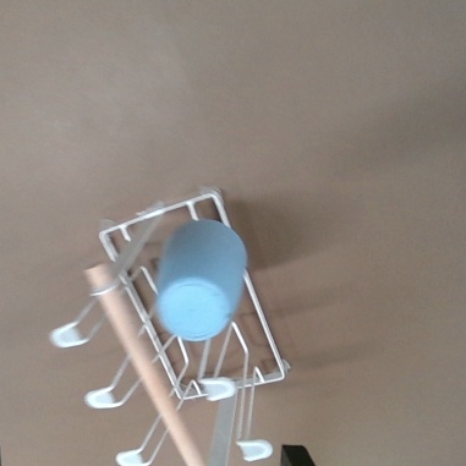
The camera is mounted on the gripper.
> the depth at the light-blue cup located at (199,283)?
Estimated at 0.335 m.
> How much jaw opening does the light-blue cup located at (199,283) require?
Approximately 0.066 m.
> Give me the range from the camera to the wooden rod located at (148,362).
Roughly 0.360 m from the viewpoint.
